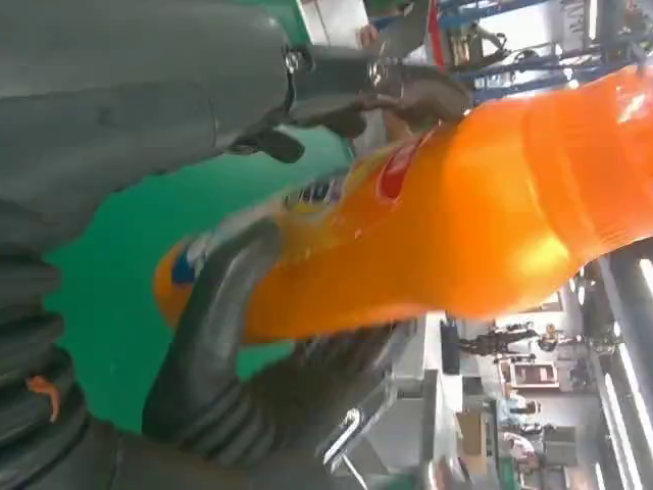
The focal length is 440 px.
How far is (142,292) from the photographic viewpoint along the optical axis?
0.388m

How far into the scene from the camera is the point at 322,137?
815mm

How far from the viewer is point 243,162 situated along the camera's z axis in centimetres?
56.0

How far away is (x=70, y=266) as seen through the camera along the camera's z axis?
0.333 m

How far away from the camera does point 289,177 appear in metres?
0.669

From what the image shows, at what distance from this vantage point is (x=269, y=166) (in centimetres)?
61.7

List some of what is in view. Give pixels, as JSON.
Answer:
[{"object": "bottle", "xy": [502, 215]}]

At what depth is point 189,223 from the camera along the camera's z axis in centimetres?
45.5
